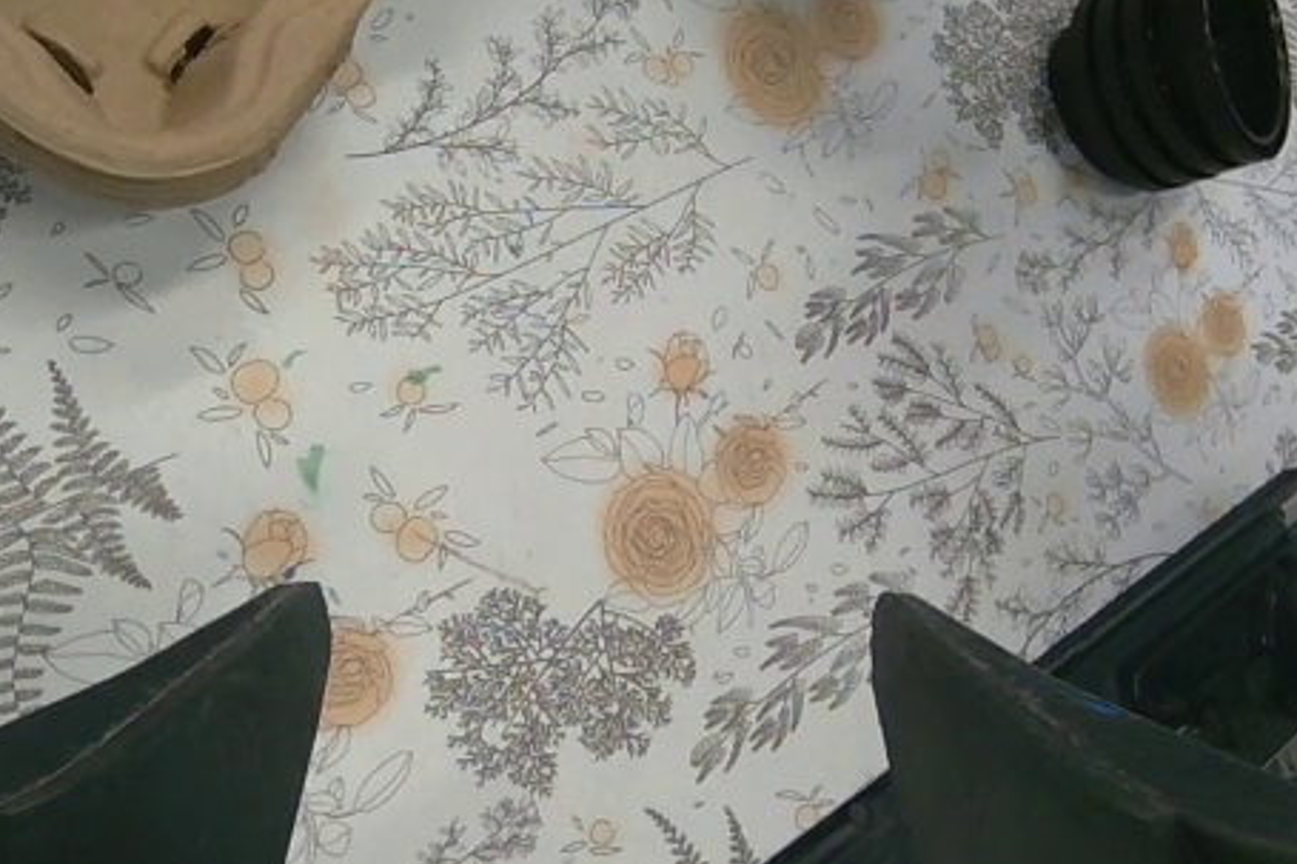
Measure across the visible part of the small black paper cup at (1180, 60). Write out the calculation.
True span ≈ 9.5 cm
Opposite edges: (1054, 103), (1282, 27)
Apparent span = sqrt((1282 - 1054)^2 + (103 - 27)^2) = 240 px
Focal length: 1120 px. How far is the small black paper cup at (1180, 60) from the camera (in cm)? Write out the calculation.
Depth = focal length * true span / apparent span = 1120 * 9.5 / 240 = 44.3 cm
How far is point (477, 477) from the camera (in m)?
0.324
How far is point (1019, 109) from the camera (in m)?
0.444
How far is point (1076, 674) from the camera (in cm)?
41.8
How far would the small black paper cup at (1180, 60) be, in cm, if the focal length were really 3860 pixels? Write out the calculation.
Depth = focal length * true span / apparent span = 3860 * 9.5 / 240 = 152.8 cm
